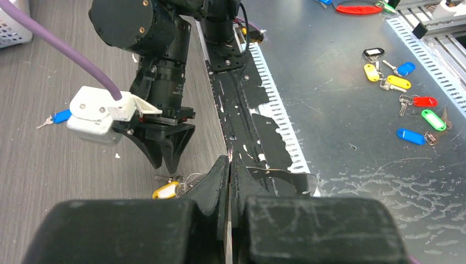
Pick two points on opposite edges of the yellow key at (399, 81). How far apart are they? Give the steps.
Actual span ~ 5.0 cm
Edge pixels: (387, 78), (410, 85)
Apparent span = sqrt((410 - 387)**2 + (85 - 78)**2) = 24 px
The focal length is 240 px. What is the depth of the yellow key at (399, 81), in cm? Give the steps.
Depth = focal length * actual span / apparent span = 240 * 5.0 / 24 = 50.0 cm
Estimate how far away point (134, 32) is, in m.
0.204
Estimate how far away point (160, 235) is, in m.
0.032
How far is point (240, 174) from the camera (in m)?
0.110
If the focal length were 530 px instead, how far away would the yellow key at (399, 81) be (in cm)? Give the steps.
Depth = focal length * actual span / apparent span = 530 * 5.0 / 24 = 110.4 cm
